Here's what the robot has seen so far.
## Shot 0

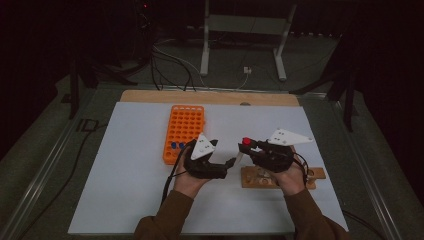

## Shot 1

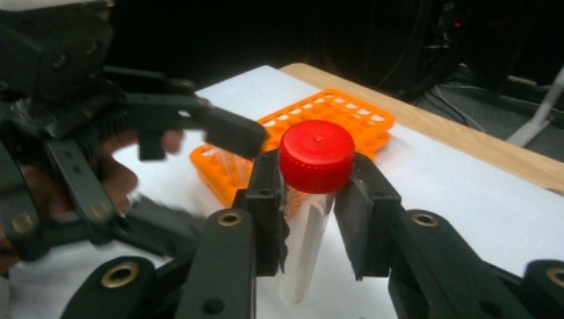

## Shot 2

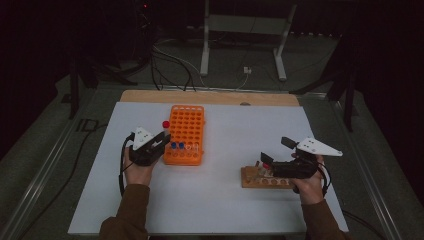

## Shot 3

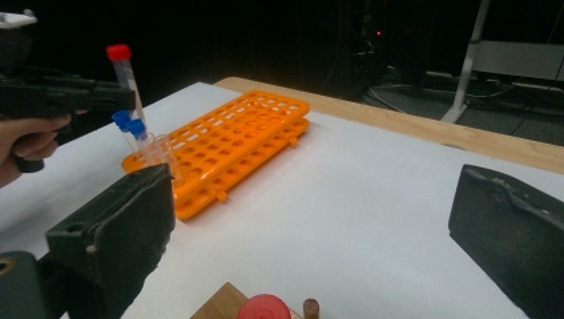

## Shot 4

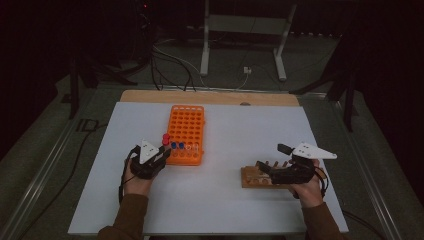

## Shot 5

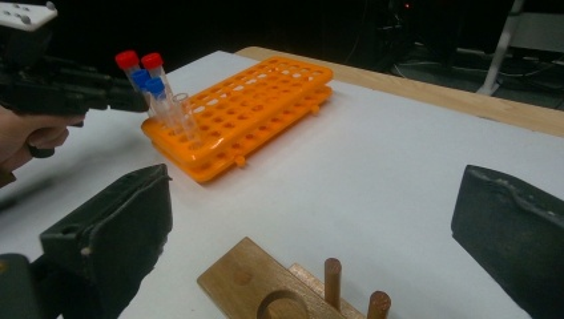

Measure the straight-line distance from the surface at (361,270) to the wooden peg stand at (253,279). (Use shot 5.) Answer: roughly 11.8 centimeters
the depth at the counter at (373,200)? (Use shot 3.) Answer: roughly 32.2 centimeters
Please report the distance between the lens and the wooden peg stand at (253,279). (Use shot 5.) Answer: roughly 14.3 centimeters
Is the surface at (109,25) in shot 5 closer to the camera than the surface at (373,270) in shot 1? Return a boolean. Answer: false
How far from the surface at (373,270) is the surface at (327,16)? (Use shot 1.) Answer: roughly 168.8 centimeters
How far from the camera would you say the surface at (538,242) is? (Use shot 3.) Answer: roughly 6.2 centimeters
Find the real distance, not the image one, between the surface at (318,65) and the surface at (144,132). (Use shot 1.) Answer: roughly 165.4 centimeters
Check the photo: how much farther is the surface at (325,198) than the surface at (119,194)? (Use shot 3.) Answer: roughly 26.3 centimeters
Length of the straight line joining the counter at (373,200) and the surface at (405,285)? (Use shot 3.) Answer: roughly 10.1 centimeters
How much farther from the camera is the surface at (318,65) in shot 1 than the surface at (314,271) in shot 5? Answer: 147.9 centimeters
